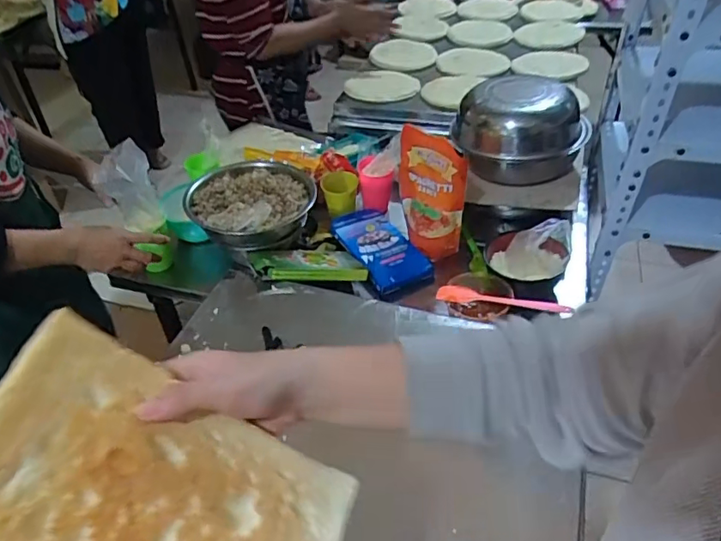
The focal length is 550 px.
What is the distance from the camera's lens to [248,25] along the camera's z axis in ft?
4.39

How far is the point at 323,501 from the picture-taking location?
0.42 m

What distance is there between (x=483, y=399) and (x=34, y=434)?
0.968ft

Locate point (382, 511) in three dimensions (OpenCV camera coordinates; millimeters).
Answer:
(32, 355, 818)

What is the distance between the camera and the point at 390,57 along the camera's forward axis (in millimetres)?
1568

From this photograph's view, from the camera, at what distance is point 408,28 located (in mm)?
1609

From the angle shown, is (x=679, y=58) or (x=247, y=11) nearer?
(x=679, y=58)

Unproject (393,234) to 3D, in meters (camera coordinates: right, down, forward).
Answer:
(0.066, -0.072, 1.119)

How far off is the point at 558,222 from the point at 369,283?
13.41 inches

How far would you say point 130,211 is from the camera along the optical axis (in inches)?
37.47

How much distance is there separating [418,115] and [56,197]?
5.624ft

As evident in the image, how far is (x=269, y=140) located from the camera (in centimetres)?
140.0

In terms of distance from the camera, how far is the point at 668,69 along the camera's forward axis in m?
0.77

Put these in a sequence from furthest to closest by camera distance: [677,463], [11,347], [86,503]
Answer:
[11,347] > [86,503] > [677,463]

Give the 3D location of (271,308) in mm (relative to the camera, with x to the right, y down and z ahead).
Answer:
(-143, 62, 894)

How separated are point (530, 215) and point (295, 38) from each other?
77.6cm

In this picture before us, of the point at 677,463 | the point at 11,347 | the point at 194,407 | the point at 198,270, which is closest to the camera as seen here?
the point at 677,463

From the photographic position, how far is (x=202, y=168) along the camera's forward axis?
1.17m

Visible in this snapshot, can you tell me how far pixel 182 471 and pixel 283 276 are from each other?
0.58 metres

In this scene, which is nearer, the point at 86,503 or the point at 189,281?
the point at 86,503

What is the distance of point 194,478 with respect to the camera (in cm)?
35.8

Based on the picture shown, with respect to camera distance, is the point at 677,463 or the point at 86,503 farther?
the point at 86,503

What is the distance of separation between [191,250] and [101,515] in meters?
0.85
